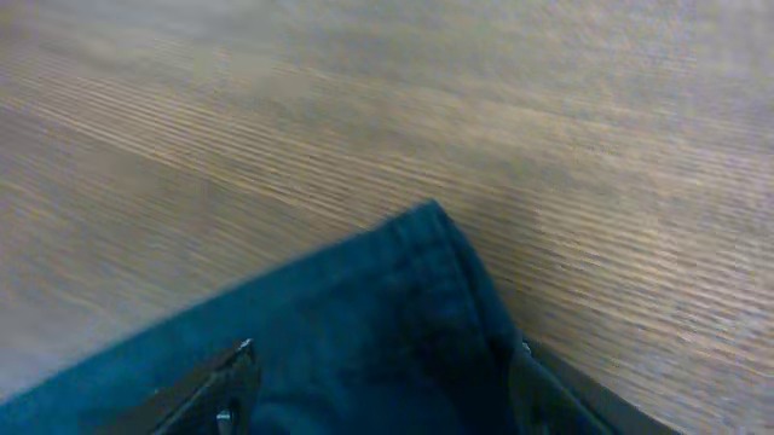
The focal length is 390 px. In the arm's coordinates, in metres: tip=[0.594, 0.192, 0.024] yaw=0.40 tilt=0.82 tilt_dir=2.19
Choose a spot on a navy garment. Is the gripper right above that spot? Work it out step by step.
Navy garment: pixel (377, 324)
Where the gripper would land: (404, 361)
Error right in the picture ≈ -0.008 m
Error up in the picture ≈ 0.011 m
Picture right, in the arm's axes = (cos(yaw), sin(yaw)) = (cos(0.40), sin(0.40)) = (0.921, 0.389)
Picture up, in the arm's axes = (-sin(yaw), cos(yaw)) = (-0.389, 0.921)
Move = error right * picture right + error up * picture up = -0.008 * (0.921, 0.389) + 0.011 * (-0.389, 0.921) = (-0.012, 0.007) m
Goal = tip + move = (0.594, 0.192) + (-0.012, 0.007) = (0.582, 0.199) m
Distance to move = sqrt((-0.012)^2 + 0.007^2) = 0.014 m
Lined up (within 0.02 m)? 0.014 < 0.02, so yes
